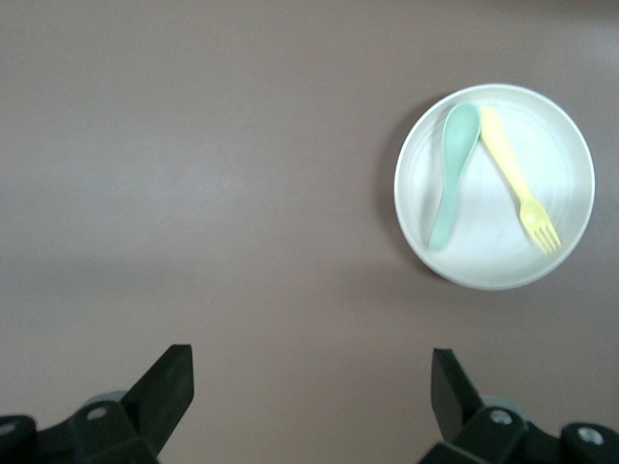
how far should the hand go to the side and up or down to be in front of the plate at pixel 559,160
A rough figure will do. 0.24 meters right, then 0.10 meters up
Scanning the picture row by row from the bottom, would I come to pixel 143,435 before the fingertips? yes
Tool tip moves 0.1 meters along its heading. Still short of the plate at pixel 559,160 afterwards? yes
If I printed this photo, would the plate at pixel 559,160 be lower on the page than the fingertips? no
